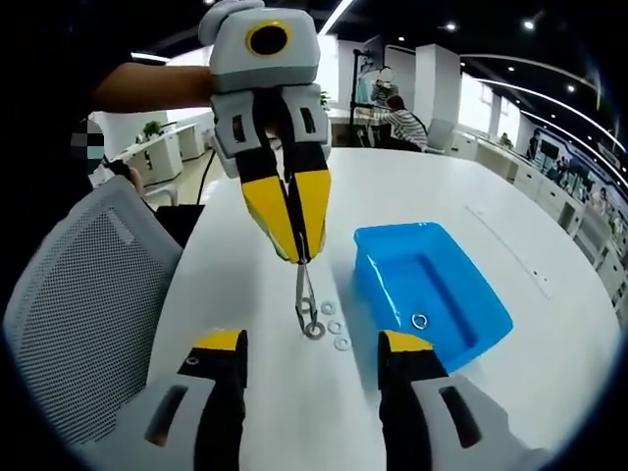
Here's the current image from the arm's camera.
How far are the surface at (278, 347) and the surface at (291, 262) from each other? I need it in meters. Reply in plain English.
0.11 metres

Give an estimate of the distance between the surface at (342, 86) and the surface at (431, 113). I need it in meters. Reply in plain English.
Somewhere around 1.78 metres.

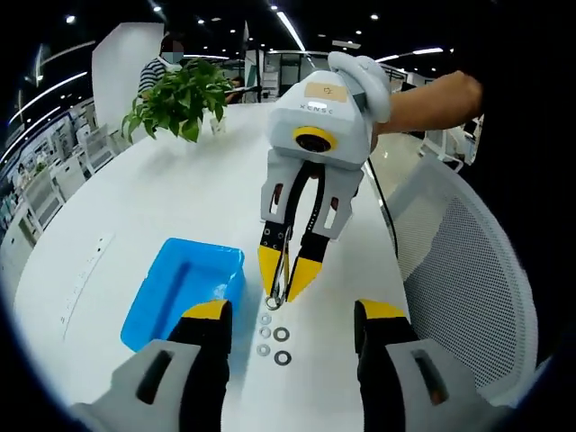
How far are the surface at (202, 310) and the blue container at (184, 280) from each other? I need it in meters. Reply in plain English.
0.20 metres

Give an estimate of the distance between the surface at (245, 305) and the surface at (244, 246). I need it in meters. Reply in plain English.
Somewhere around 0.10 metres.

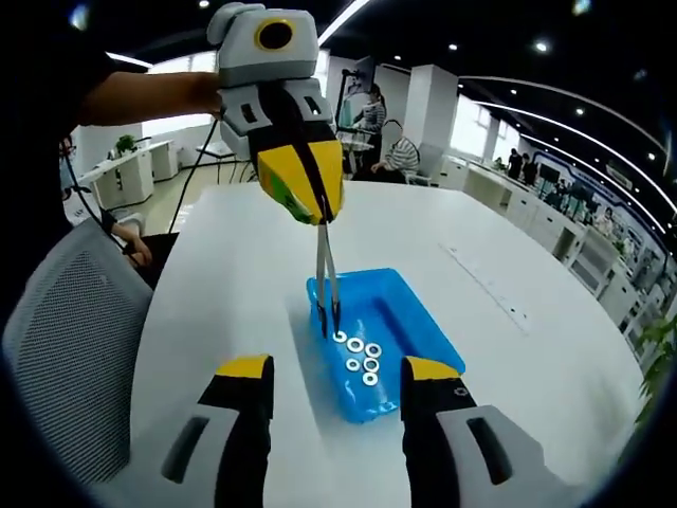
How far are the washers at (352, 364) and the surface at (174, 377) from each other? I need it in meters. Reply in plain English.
0.20 metres

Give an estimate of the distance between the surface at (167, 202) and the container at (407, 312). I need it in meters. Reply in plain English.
Somewhere around 3.09 metres.

